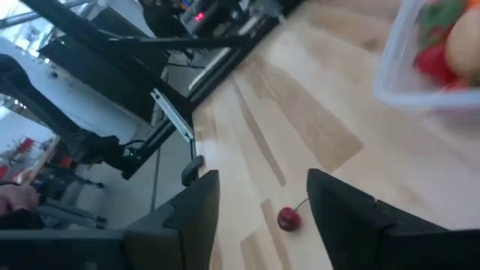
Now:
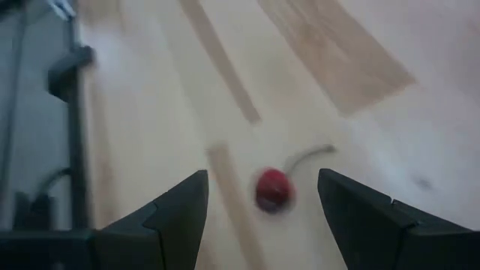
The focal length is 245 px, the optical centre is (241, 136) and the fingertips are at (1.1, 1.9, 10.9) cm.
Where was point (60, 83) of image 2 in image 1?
[188, 179]
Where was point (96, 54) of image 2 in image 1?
[205, 159]
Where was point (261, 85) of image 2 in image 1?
[287, 163]
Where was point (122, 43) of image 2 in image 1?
[217, 149]
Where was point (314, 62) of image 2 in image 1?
[313, 145]
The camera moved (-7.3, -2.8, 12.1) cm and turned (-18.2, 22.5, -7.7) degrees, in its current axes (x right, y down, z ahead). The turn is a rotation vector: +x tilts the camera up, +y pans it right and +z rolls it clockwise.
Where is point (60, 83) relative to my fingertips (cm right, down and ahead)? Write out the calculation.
Match in image 1: (188, 179)
Lens distortion: small, but the parallax is too slight for a reliable depth
Depth ≈ 22.3 cm
Right of the camera ≈ -16.7 cm
Down from the camera ≈ -4.9 cm
From the fingertips = (right, down, depth) - fingertips = (-16.7, -4.9, 22.3) - (1.1, 1.9, 10.9) = (-17.8, -6.8, 11.4) cm
Between the fingers? no
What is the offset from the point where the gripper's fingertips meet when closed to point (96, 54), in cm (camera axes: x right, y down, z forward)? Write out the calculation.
Match in image 1: (205, 159)
Lens distortion: small
With the camera's turn undone = (205, 159) rotated by (18.2, -22.5, 7.7) degrees = (94, 63)
Parallax in y = 63 - 54 = 9 px, too small to triangulate
Depth ≈ 22.6 cm
Right of the camera ≈ -13.6 cm
Down from the camera ≈ -7.7 cm
From the fingertips = (right, down, depth) - fingertips = (-13.6, -7.7, 22.6) - (1.1, 1.9, 10.9) = (-14.7, -9.6, 11.7) cm
Between the fingers? no
